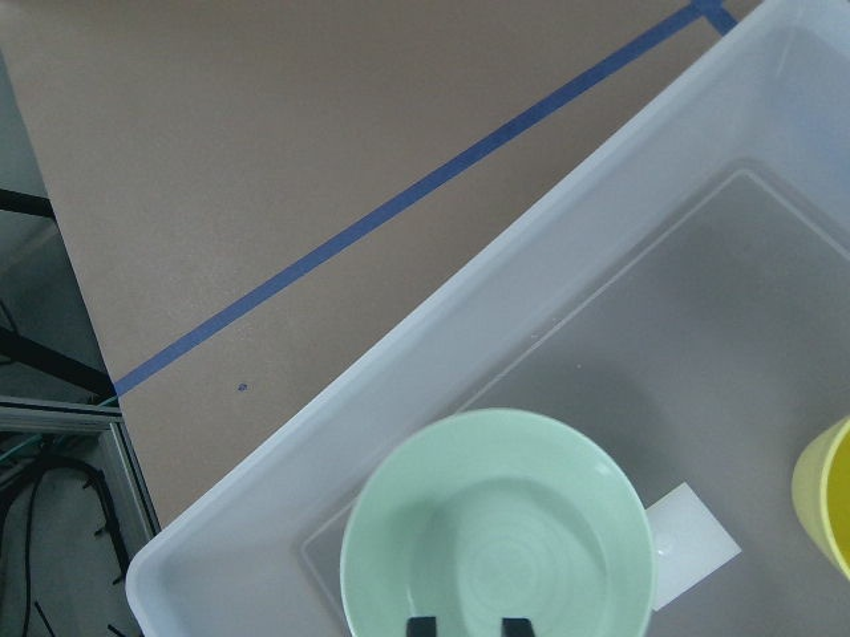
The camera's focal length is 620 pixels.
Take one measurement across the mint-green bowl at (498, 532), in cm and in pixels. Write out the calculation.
Real size ≈ 11.0 cm
Opposite edges: (348, 522), (648, 522)
Apparent size = 648 − 348 = 300 px
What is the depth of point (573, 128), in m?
0.316
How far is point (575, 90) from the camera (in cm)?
32.0
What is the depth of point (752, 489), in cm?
26.1
